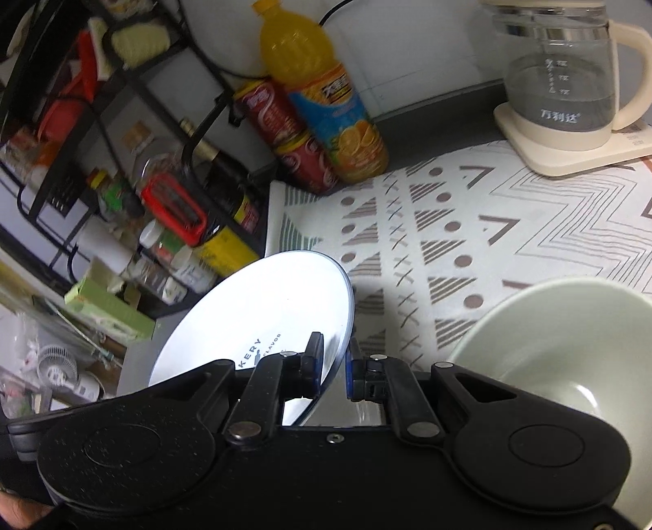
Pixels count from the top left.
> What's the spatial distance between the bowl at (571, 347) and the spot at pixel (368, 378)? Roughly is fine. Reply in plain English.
About 141 mm, straight-line.
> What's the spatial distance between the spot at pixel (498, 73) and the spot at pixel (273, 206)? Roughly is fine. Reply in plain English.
About 405 mm, straight-line.
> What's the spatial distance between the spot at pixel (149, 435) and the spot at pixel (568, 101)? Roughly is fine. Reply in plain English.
About 381 mm, straight-line.
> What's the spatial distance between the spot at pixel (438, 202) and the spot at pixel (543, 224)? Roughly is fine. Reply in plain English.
About 129 mm, straight-line.
